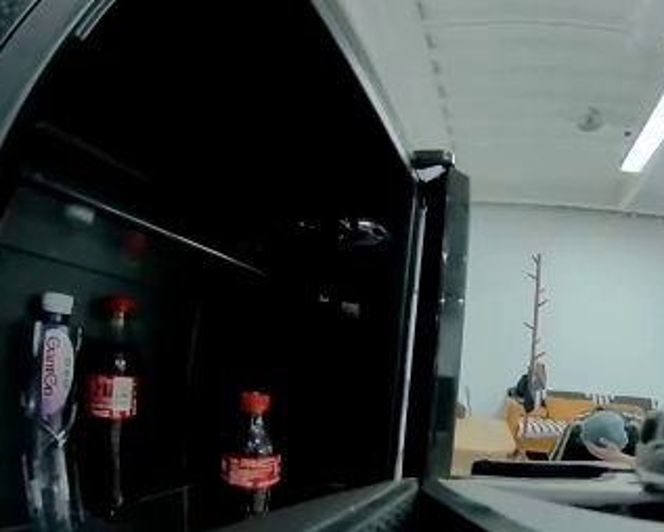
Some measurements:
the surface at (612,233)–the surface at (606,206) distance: 13 in
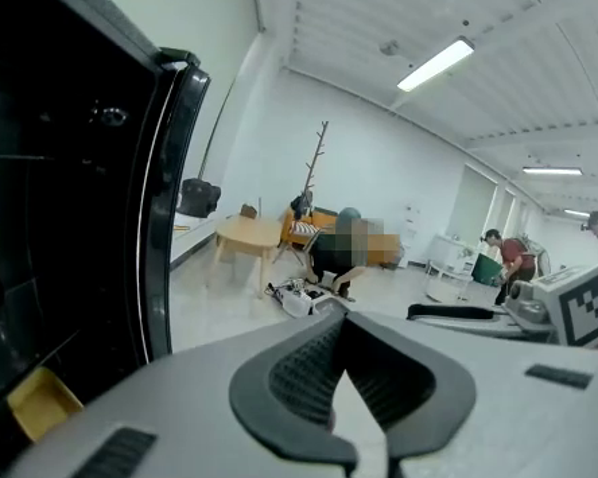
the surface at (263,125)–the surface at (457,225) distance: 182 in
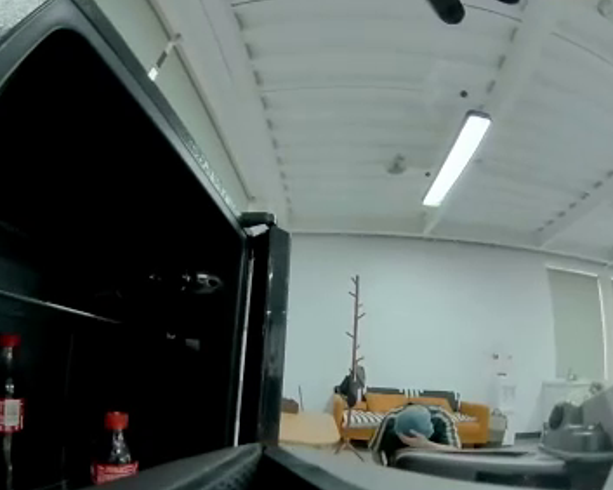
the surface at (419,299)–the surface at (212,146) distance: 122 in
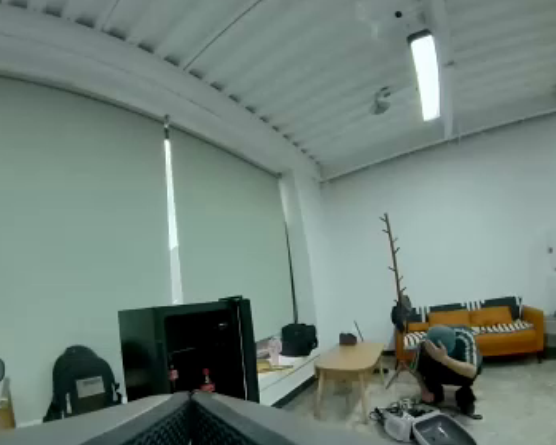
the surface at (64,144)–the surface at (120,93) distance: 25 in
